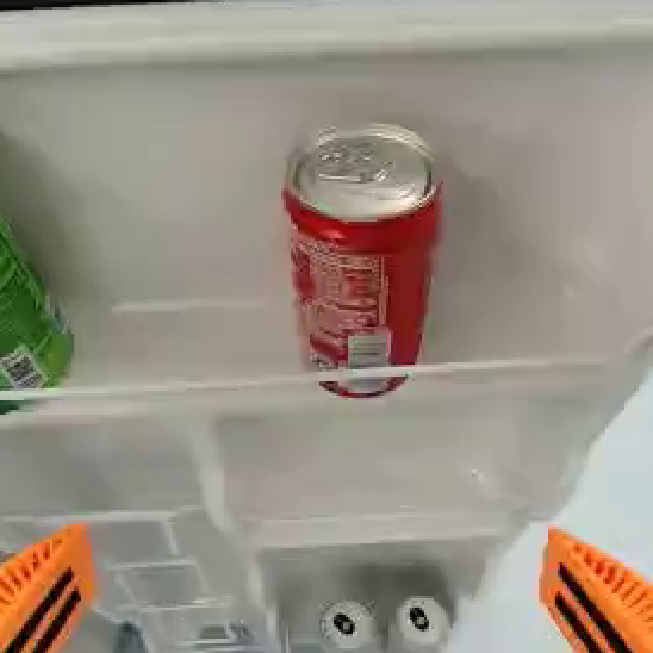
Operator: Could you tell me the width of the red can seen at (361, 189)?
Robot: approximately 2.0 inches
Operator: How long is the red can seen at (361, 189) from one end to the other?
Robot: approximately 3.5 inches
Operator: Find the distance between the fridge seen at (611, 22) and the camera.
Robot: approximately 7.0 inches
